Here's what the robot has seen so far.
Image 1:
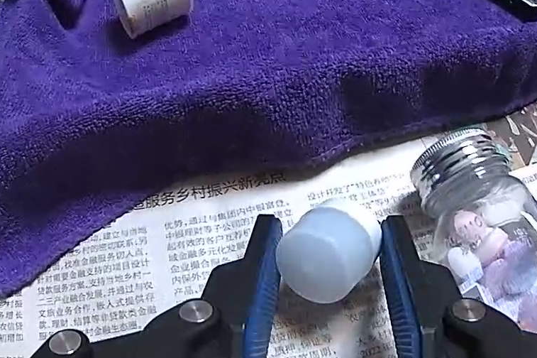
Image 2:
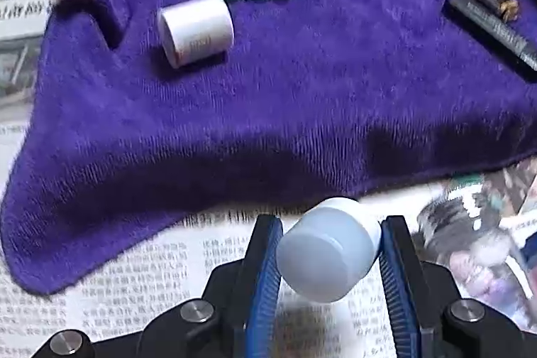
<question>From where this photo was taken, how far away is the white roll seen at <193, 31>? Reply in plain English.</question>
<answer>From where the picture was taken, the white roll seen at <193, 31> is about 7.7 inches away.</answer>
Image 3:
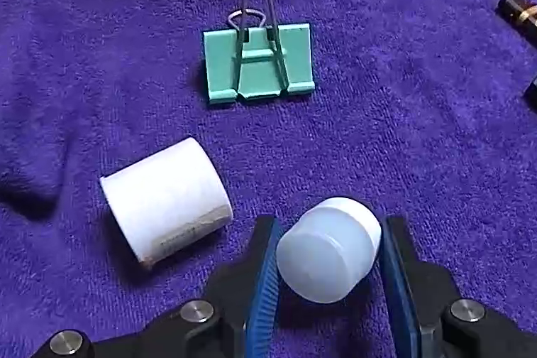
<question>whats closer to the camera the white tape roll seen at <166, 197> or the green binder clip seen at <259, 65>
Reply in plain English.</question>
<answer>Out of the white tape roll seen at <166, 197> and the green binder clip seen at <259, 65>, closest to the camera is the white tape roll.</answer>
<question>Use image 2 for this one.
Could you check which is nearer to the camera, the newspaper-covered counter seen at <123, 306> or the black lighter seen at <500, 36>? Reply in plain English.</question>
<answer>Checking the newspaper-covered counter seen at <123, 306> against the black lighter seen at <500, 36>, the one with less depth is the newspaper-covered counter.</answer>
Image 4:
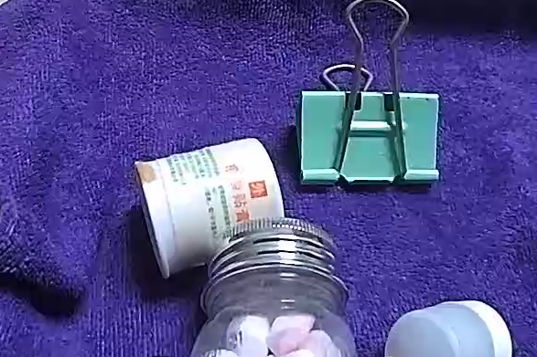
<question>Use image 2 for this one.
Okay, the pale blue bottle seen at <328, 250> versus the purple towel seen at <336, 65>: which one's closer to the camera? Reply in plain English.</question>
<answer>Comparing the pale blue bottle seen at <328, 250> with the purple towel seen at <336, 65>, the nearer to the camera is the pale blue bottle.</answer>
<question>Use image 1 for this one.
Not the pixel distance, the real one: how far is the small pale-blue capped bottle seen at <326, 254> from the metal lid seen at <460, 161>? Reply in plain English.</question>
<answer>The small pale-blue capped bottle seen at <326, 254> and the metal lid seen at <460, 161> are 2.0 inches apart.</answer>
